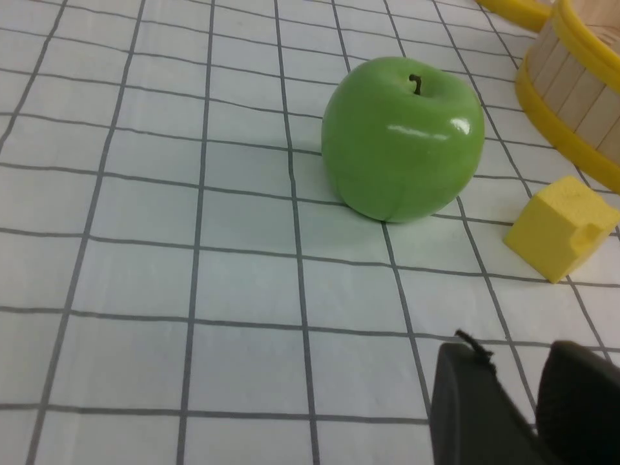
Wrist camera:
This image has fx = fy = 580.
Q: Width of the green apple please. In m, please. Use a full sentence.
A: A gripper closing on the green apple needs an opening of about 0.076 m.
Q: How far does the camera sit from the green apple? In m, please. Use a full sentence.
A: The depth of the green apple is 0.255 m.
